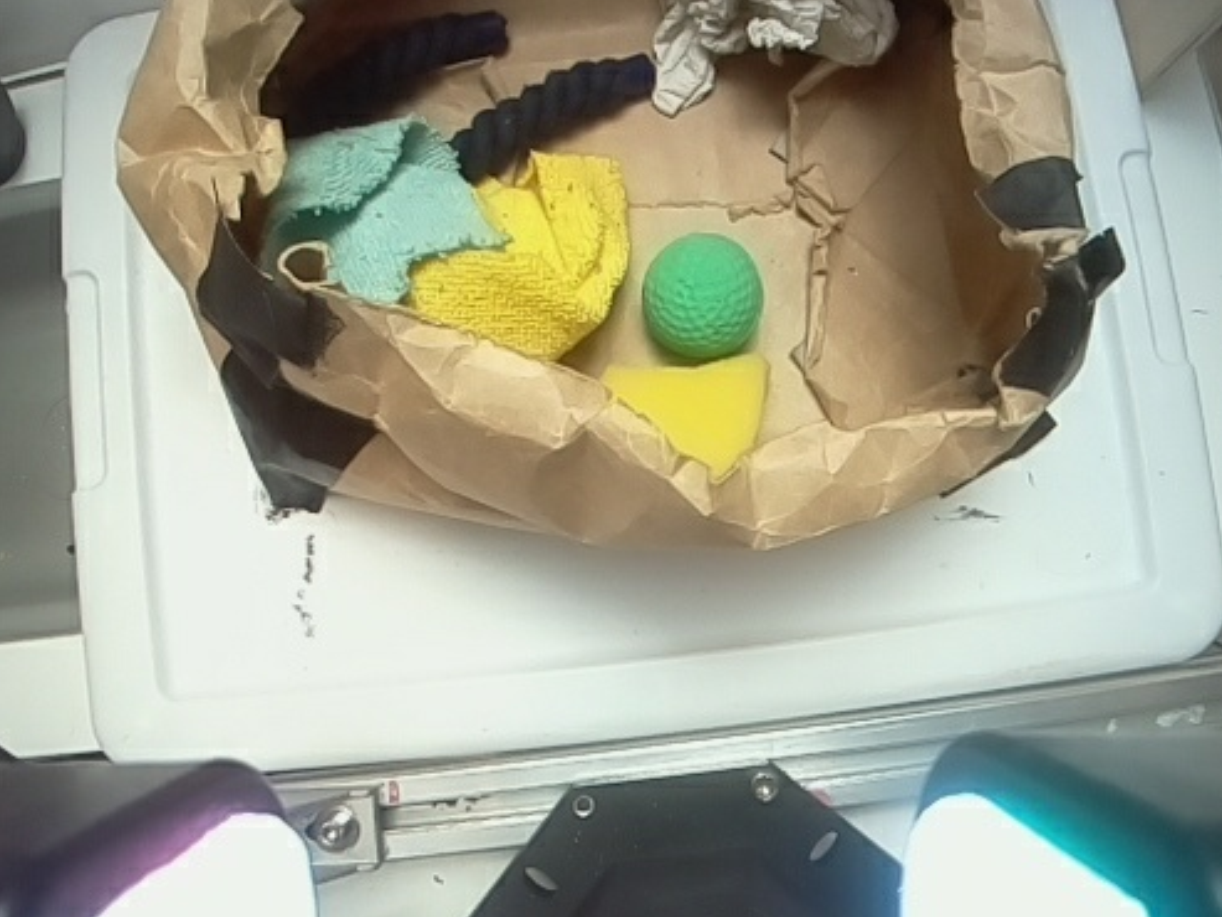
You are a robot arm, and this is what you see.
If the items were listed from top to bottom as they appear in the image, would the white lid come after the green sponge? yes
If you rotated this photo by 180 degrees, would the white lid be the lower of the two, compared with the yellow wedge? no
